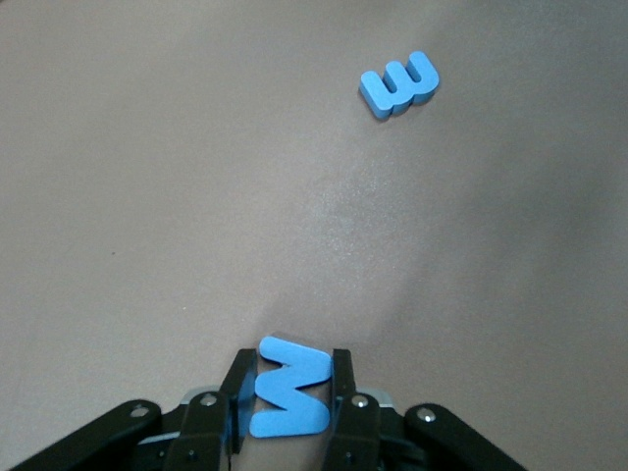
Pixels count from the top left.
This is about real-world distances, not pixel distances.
Between the point at (502,161) and the point at (285,53), the distance is 5.0 in.
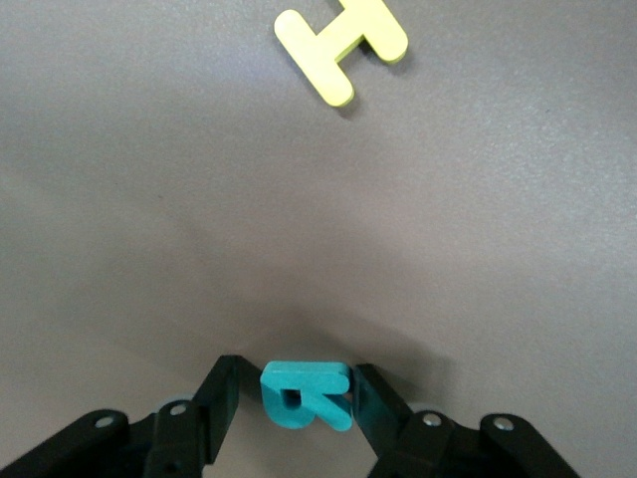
Between the point at (123,359) and the point at (489,215), the distance is 6.0 in.
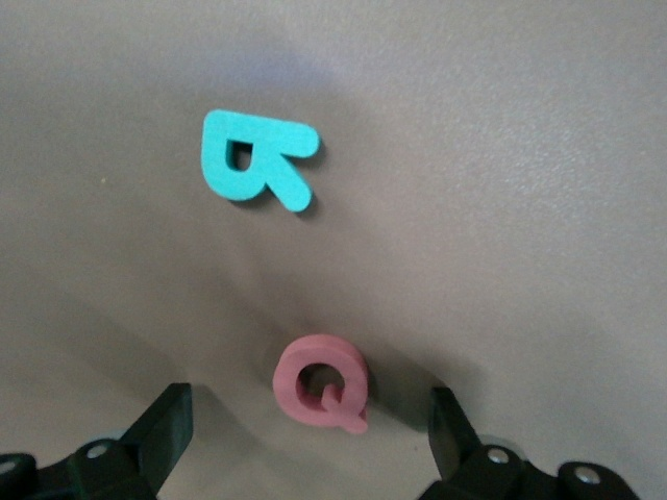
Between the point at (88,141) and the point at (526,154), the distance is 5.3 in.
